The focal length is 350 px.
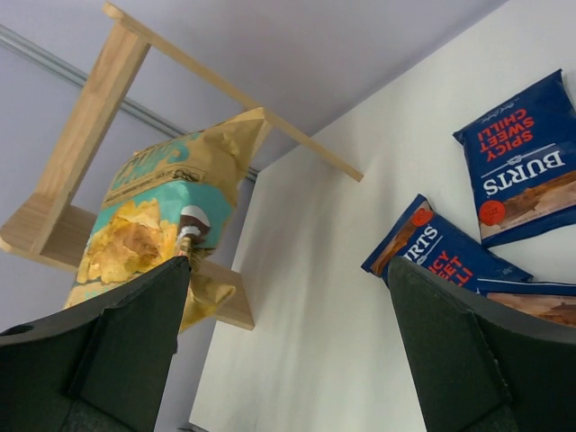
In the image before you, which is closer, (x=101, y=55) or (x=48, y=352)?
(x=48, y=352)

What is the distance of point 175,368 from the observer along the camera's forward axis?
861 millimetres

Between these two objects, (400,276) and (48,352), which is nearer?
(48,352)

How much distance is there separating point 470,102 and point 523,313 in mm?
522

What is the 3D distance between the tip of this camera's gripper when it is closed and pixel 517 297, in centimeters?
28.8

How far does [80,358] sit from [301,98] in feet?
2.691

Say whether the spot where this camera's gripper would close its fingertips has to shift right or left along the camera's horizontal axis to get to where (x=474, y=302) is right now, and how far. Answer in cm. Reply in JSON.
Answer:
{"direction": "right", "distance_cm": 5.0}

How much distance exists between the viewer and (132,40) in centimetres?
47.3

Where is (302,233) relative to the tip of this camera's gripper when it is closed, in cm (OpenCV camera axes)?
(2.6, 1.0, 60.2)

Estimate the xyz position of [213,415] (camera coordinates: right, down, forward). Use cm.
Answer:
(-16.3, 41.0, 73.2)

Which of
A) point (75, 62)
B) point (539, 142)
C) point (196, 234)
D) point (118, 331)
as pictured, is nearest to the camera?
point (118, 331)

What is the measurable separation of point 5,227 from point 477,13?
85.4cm

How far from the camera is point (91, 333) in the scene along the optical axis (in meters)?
0.078

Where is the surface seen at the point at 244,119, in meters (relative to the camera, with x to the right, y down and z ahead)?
(-0.052, -0.111, 0.389)

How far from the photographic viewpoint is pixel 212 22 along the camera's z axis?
70.5 cm

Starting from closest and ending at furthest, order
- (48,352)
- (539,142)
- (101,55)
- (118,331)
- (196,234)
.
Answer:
(48,352) < (118,331) < (196,234) < (539,142) < (101,55)

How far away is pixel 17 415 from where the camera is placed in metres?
0.060

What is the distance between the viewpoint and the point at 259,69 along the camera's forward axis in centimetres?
78.0

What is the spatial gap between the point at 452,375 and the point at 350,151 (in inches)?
26.50

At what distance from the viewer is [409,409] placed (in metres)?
0.400

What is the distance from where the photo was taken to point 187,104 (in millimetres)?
922

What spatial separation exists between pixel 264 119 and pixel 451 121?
1.033ft

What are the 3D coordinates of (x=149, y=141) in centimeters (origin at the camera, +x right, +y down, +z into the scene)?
(-39.5, -21.8, 97.7)

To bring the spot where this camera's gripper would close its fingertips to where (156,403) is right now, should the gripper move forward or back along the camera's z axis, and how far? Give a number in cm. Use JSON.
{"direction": "back", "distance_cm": 3.5}

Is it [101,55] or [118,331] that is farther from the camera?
[101,55]

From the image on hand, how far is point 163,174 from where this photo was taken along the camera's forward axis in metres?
0.331

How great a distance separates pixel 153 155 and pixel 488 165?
1.255 ft
